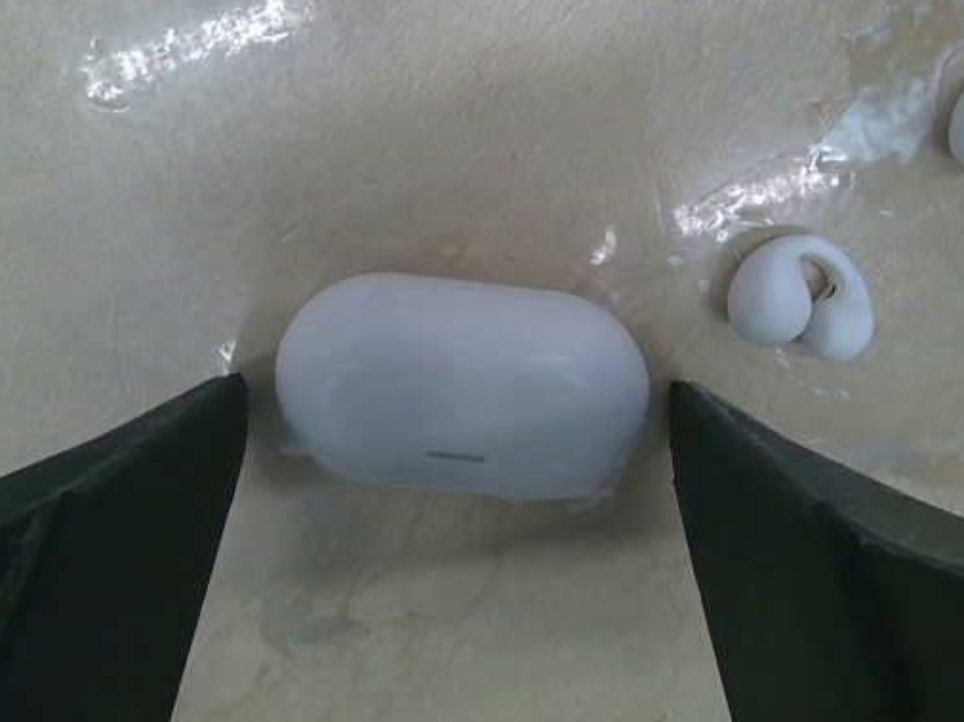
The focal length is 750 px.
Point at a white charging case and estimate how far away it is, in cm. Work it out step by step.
Position in the image: (507, 393)
Edge pixels: (276, 366), (647, 408)
Apparent size = sqrt((647 - 276)**2 + (408 - 366)**2) = 373 px
Actual size ~ 6.7 cm
Depth = focal length * actual size / apparent size = 750 * 6.7 / 373 = 13.5 cm
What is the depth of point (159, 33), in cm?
13.2
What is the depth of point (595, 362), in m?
0.128
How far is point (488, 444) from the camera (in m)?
0.129
